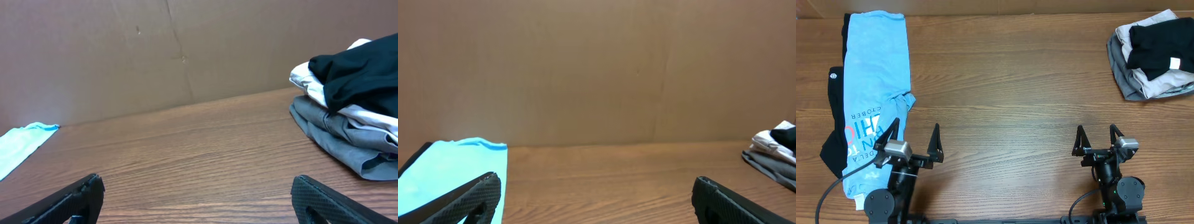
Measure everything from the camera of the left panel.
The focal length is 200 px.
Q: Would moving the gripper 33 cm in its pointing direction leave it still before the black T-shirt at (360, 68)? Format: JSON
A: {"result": false}
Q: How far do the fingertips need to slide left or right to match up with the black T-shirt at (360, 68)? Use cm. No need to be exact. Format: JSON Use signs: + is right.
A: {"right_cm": 26}
